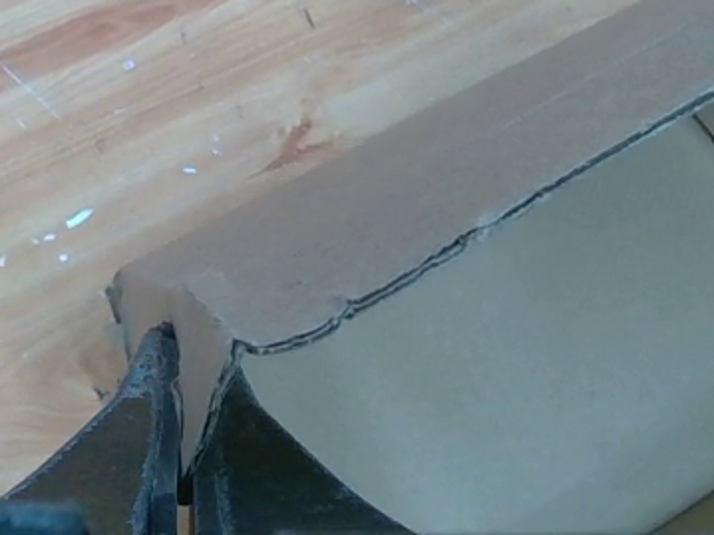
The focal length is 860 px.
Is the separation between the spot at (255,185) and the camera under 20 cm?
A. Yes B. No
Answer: B
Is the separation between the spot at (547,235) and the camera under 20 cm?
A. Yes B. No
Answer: B
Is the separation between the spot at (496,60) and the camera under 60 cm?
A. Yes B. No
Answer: A
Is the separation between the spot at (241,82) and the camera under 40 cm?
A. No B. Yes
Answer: B
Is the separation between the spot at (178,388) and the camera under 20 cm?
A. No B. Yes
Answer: B
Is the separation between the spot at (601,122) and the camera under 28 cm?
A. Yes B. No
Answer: A
